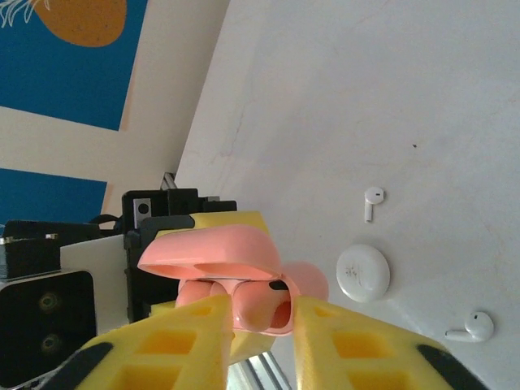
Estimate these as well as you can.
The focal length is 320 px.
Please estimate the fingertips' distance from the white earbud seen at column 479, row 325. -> 191 mm.
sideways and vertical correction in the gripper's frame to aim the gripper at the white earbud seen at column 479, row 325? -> Right: 143 mm / down: 98 mm.
